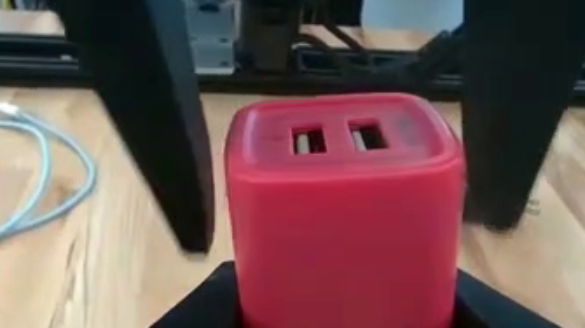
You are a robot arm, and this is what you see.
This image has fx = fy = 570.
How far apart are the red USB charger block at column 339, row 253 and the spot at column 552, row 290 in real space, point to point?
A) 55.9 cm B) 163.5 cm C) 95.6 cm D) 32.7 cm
D)
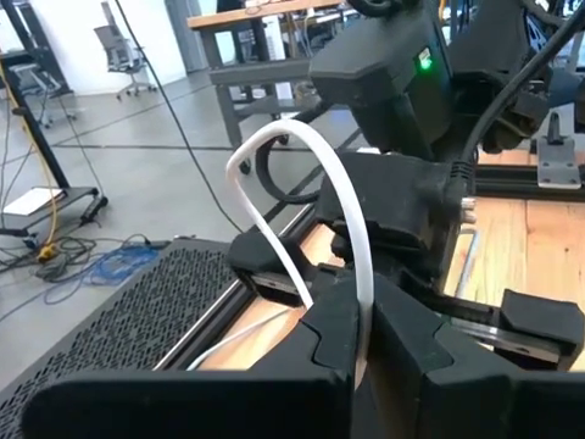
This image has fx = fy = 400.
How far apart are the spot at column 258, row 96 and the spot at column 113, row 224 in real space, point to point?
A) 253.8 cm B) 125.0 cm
B)
